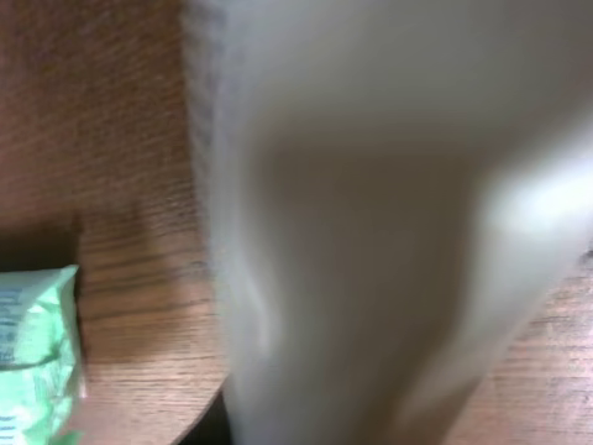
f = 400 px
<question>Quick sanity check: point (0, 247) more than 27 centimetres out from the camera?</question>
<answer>Nope</answer>
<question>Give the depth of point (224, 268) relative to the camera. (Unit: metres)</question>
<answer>0.12 metres</answer>
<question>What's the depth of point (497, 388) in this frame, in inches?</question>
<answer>4 inches</answer>
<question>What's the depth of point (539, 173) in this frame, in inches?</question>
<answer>3 inches</answer>
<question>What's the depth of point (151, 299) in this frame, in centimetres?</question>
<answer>14 centimetres</answer>
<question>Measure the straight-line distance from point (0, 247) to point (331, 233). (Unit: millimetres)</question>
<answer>138 millimetres</answer>
